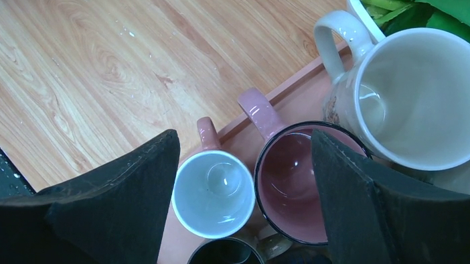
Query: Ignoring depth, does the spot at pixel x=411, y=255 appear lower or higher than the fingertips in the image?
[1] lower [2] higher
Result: [1] lower
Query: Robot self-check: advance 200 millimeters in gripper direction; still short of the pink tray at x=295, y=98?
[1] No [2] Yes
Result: [1] No
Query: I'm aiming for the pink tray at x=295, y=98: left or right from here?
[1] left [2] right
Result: [2] right
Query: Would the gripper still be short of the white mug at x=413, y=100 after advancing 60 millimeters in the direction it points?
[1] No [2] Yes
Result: [2] Yes
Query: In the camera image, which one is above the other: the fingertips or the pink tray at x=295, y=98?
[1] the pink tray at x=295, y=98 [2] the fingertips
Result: [1] the pink tray at x=295, y=98
